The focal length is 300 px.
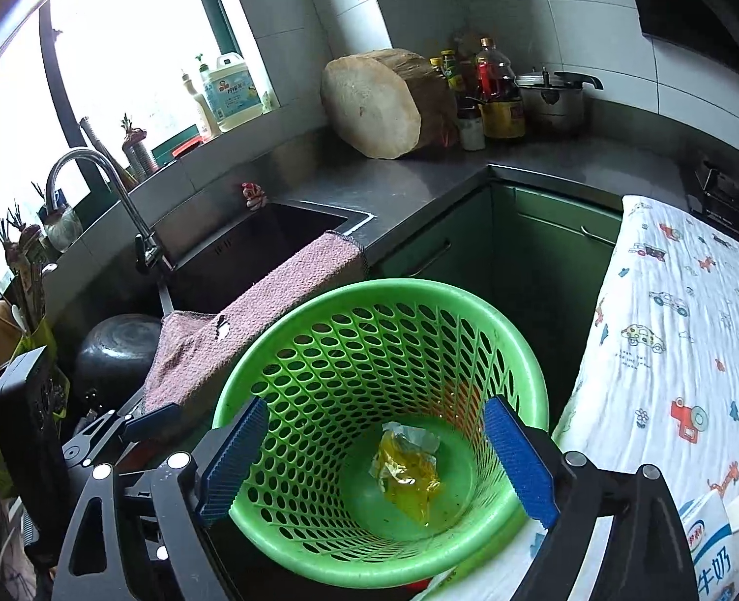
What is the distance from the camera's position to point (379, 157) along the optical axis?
0.74 meters

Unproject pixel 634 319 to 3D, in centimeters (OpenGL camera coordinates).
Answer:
(24.0, -1.3, -19.6)

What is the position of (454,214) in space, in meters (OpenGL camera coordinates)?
(0.159, 0.163, -0.540)

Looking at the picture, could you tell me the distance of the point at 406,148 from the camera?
637 mm

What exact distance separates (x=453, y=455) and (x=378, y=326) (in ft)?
0.72

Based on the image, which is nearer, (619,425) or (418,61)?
(619,425)

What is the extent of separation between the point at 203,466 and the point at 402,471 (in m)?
0.34

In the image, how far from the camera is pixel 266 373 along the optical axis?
0.29 metres

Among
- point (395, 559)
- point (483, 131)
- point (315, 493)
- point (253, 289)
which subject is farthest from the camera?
point (483, 131)

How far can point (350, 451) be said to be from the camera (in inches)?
15.87

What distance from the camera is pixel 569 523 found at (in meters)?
0.04

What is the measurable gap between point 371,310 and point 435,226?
0.27 meters

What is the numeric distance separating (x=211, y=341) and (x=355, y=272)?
0.22 meters

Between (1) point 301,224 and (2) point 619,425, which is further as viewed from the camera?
(1) point 301,224

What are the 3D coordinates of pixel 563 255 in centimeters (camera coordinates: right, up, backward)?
(41.4, 10.1, -54.8)

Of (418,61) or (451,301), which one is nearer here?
(451,301)

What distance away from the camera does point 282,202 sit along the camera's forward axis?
685 mm

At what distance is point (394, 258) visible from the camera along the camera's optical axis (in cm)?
47.3

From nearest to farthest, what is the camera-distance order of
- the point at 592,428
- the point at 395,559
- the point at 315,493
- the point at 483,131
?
the point at 395,559 < the point at 592,428 < the point at 315,493 < the point at 483,131

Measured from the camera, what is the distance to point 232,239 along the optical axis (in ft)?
2.25

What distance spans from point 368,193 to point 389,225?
0.16 meters

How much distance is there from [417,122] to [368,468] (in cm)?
64.4

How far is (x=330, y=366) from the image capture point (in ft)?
1.13
